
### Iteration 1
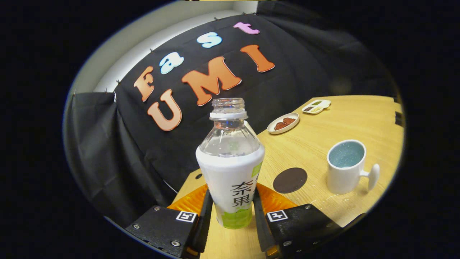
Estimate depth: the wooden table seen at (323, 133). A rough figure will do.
roughly 33 centimeters
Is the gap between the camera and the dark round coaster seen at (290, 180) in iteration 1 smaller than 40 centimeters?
yes

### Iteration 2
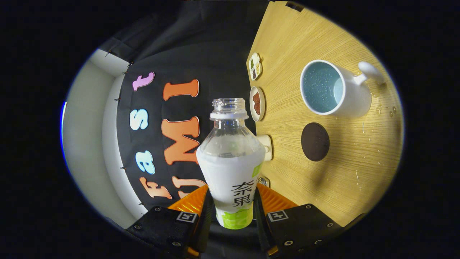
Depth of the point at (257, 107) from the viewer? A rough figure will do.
roughly 57 centimeters
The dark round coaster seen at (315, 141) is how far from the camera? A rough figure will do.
roughly 21 centimeters
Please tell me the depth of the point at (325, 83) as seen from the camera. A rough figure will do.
roughly 12 centimeters
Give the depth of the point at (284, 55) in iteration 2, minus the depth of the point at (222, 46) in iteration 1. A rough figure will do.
-39 centimeters
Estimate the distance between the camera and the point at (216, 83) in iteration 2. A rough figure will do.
roughly 75 centimeters

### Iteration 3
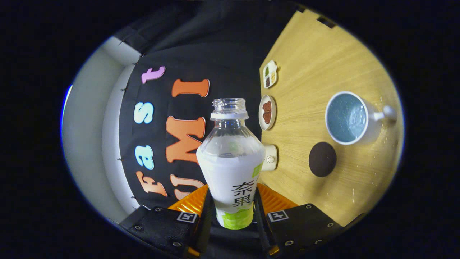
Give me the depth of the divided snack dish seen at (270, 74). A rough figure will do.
roughly 53 centimeters
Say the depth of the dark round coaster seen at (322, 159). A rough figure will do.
roughly 22 centimeters

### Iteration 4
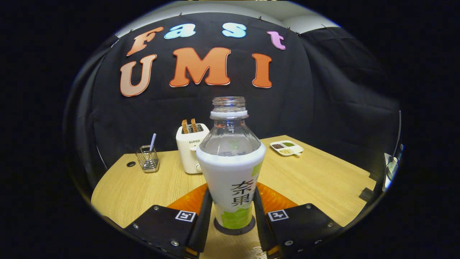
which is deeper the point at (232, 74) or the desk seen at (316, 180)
the point at (232, 74)
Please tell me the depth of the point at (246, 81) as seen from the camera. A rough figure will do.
roughly 64 centimeters
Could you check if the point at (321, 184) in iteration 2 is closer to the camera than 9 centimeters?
no
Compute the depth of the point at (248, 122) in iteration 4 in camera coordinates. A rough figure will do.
roughly 72 centimeters
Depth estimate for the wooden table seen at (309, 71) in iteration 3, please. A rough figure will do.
roughly 24 centimeters
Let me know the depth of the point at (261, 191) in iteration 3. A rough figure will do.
roughly 12 centimeters
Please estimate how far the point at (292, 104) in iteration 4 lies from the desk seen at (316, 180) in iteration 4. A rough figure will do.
roughly 70 centimeters
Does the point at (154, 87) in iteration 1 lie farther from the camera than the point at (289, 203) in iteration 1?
yes
